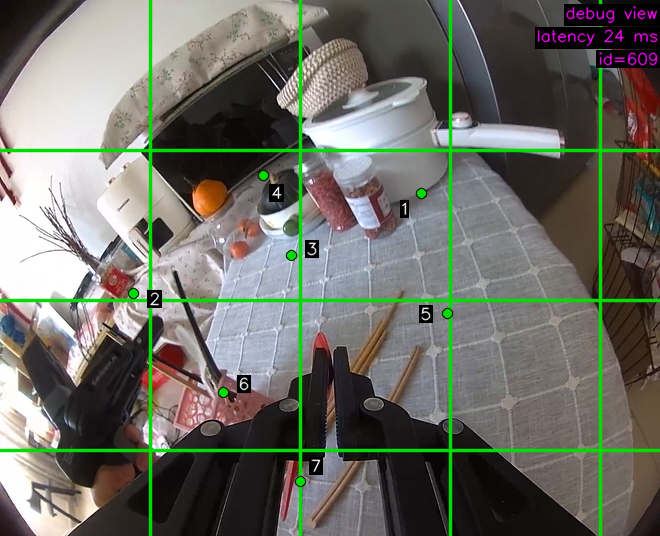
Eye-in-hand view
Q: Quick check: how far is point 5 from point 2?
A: They're about 83.6 cm apart.
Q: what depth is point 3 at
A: Its depth is about 46.5 cm.
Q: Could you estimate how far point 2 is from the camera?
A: 62.2 cm or so.
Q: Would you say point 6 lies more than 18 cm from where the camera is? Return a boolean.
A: true
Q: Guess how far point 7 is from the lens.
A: Roughly 21.8 cm.
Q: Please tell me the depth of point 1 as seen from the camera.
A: Somewhere near 39.3 cm.
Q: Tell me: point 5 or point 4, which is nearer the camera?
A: Closer: point 5
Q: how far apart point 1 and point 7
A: About 45.3 cm.
